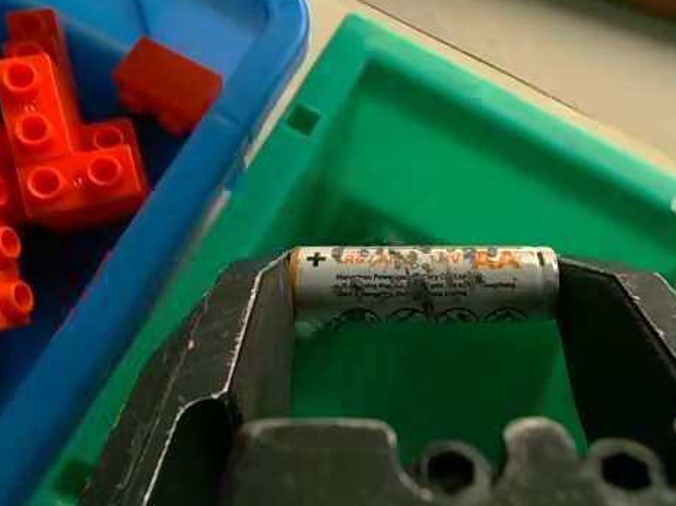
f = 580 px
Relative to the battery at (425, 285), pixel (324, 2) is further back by 0.131 meters.
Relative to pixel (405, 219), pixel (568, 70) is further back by 0.072 meters.
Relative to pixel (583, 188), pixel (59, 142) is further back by 0.028 meters.
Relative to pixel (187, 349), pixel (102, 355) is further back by 0.055 meters.
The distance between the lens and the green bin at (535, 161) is 0.134 meters.
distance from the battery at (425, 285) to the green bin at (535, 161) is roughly 0.055 meters
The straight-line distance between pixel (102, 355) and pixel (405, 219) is 0.083 meters.
